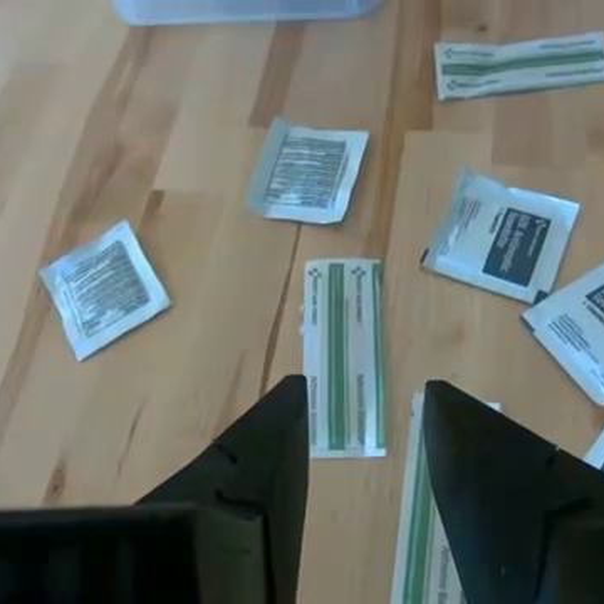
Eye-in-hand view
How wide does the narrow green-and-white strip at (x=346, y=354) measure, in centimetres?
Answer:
3
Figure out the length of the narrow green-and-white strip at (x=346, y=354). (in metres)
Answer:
0.09
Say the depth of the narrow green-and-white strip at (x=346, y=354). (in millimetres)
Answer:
234
